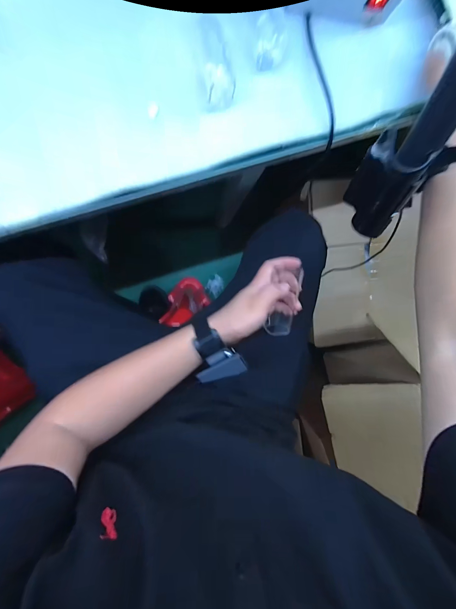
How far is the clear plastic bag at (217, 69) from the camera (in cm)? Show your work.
Edges: (205, 14), (222, 110)
Real size ≈ 11.8 cm
Size in the image = √((222 − 205)² + (110 − 14)²) = 97 px
Focal length ≈ 280 px
Distance from the camera = focal length × real size / size in the image = 280 × 11.8 / 97 = 34.1 cm
